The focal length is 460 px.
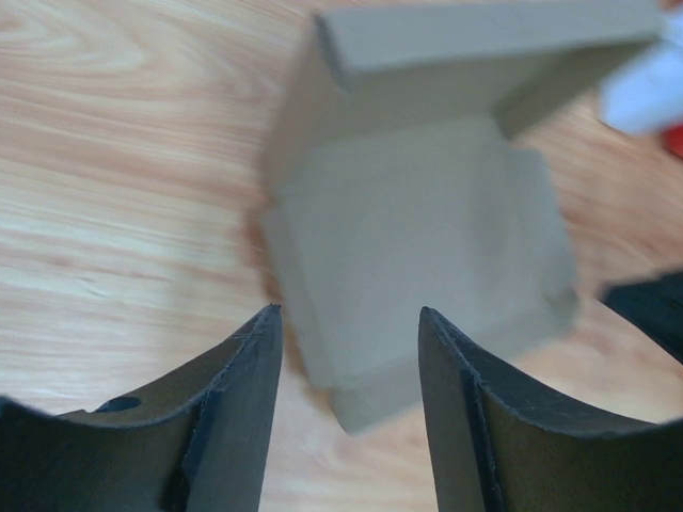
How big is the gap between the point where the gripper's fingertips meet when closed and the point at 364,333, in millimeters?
167

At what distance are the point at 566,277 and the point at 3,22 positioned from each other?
41.8 centimetres

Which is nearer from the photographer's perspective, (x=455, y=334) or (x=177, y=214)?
(x=455, y=334)

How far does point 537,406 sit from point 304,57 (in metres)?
0.159

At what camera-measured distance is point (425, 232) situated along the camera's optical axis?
1.100 feet

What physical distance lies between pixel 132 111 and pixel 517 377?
25.9 cm

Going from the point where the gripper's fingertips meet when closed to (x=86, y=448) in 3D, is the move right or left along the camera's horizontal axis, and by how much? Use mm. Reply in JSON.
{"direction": "left", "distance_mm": 27}

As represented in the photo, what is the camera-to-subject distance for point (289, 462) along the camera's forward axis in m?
0.287

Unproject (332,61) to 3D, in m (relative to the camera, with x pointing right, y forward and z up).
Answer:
(-0.003, 0.164, 0.069)

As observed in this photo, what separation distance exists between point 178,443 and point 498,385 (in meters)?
0.056

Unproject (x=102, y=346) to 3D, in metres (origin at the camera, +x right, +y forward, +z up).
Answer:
(-0.130, 0.254, -0.049)

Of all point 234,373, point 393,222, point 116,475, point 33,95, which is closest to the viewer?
point 116,475

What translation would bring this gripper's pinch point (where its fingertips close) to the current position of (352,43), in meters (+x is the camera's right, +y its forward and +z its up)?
(0.001, 0.012, 0.093)

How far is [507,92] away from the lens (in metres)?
0.314

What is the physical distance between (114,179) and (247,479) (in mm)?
217

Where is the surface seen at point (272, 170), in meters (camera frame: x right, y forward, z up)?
(-0.041, 0.280, 0.052)

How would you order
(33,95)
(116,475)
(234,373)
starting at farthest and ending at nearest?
(33,95)
(234,373)
(116,475)

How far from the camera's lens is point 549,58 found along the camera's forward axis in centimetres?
27.0

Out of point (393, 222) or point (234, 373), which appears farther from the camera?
point (393, 222)

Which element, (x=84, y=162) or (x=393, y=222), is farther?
(x=393, y=222)

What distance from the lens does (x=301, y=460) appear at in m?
0.290

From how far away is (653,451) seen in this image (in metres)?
0.037

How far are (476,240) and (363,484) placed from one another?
0.193 meters

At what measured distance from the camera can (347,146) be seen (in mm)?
317

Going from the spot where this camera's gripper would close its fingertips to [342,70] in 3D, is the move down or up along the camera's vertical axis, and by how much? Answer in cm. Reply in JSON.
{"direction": "up", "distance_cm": 8.4}

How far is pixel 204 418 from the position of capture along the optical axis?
0.225 feet

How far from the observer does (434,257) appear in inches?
13.27
